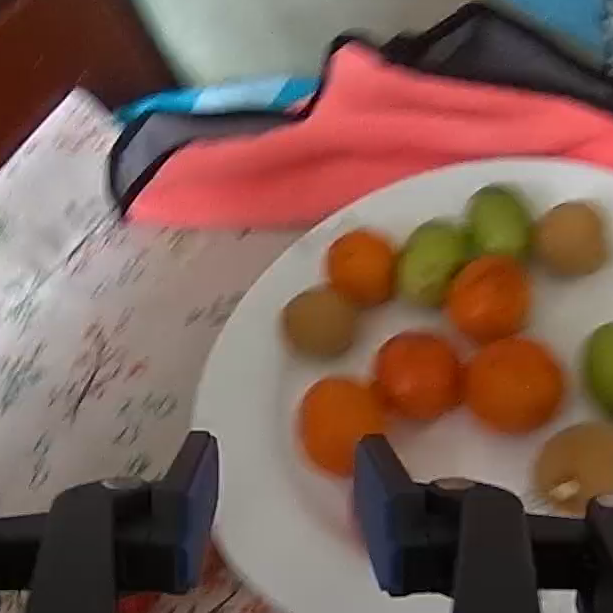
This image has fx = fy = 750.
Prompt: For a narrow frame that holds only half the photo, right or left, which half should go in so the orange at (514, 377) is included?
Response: right

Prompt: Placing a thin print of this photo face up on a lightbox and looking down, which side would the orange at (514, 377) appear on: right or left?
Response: right

